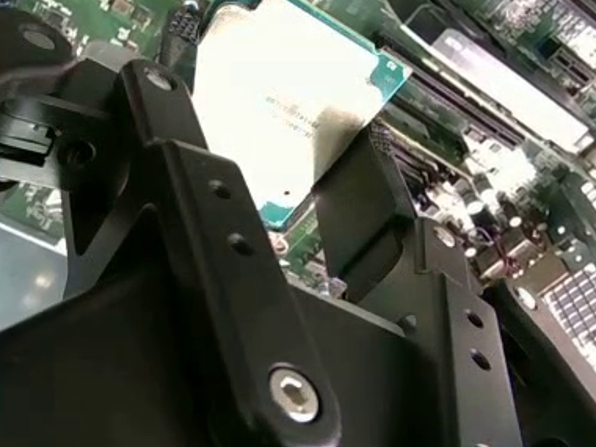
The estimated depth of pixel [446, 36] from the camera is 21.1 centimetres.
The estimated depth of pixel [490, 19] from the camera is 28.2 centimetres.
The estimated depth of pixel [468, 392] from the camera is 8.9 centimetres.
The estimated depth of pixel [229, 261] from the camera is 8.0 centimetres.
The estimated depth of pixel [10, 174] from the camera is 10.6 centimetres.
